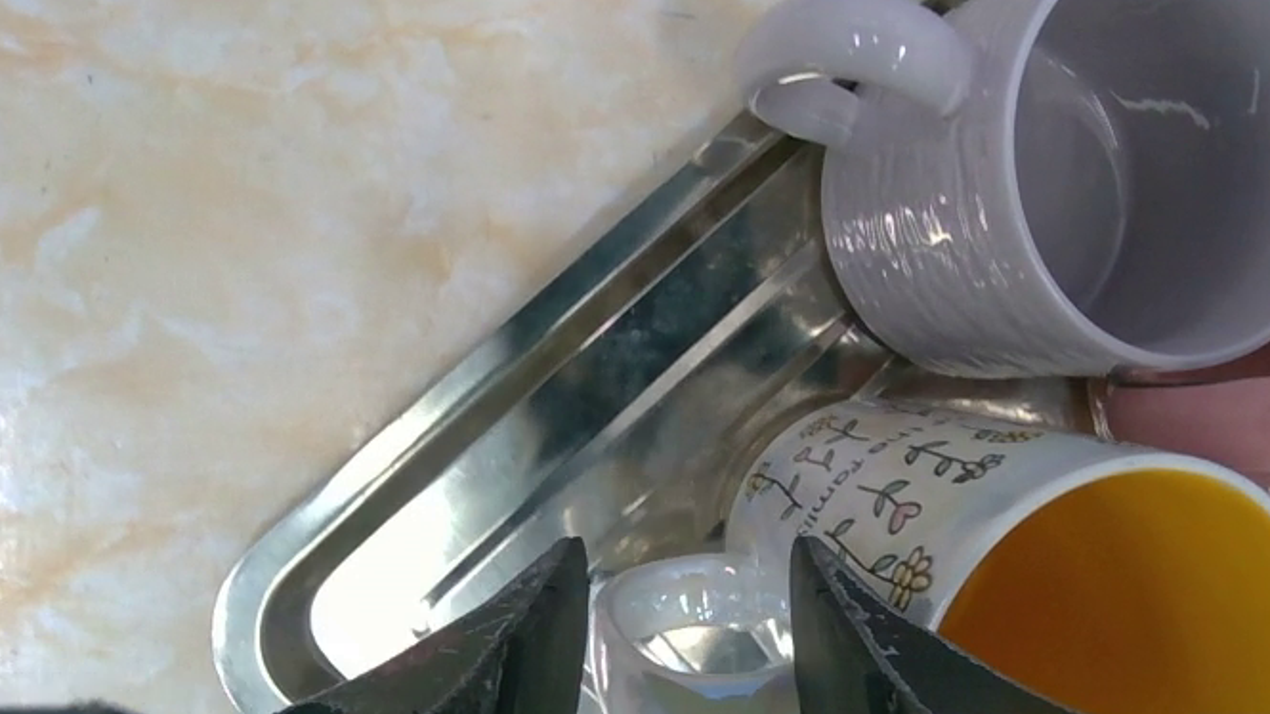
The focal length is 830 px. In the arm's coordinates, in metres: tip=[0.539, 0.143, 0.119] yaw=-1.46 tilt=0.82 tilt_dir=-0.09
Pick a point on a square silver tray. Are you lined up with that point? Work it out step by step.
Square silver tray: at (589, 434)
Spot straight below the gripper: (626, 482)
Offset right in the picture ≈ -0.010 m
Offset up in the picture ≈ 0.014 m
Picture right, in the arm's axes = (cos(yaw), sin(yaw)) = (cos(-1.46), sin(-1.46)) = (0.111, -0.994)
Picture up, in the arm's axes = (-sin(yaw), cos(yaw)) = (0.994, 0.111)
Move = offset right × picture right + offset up × picture up = -0.010 × (0.111, -0.994) + 0.014 × (0.994, 0.111) = (0.013, 0.011) m
Target = tip + move = (0.539, 0.143) + (0.013, 0.011) = (0.552, 0.154) m
Length of the move = √(0.013² + 0.011²) = 0.017 m
Lined up (within 0.02 m)? 0.017 < 0.02, so yes
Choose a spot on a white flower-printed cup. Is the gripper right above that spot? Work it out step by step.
White flower-printed cup: at (1095, 558)
Spot straight below the gripper: (626, 482)
Offset right in the picture ≈ 0.090 m
Offset up in the picture ≈ -0.007 m
Picture right, in the arm's axes = (cos(yaw), sin(yaw)) = (cos(-1.46), sin(-1.46)) = (0.111, -0.994)
Picture up, in the arm's axes = (-sin(yaw), cos(yaw)) = (0.994, 0.111)
Move = offset right × picture right + offset up × picture up = 0.090 × (0.111, -0.994) + (-0.007) × (0.994, 0.111) = (0.003, -0.090) m
Target = tip + move = (0.539, 0.143) + (0.003, -0.090) = (0.542, 0.053) m
Length of the move = √(0.003² + (-0.090)²) = 0.090 m
Lined up (within 0.02 m)? 0.090 ≥ 0.02, so no
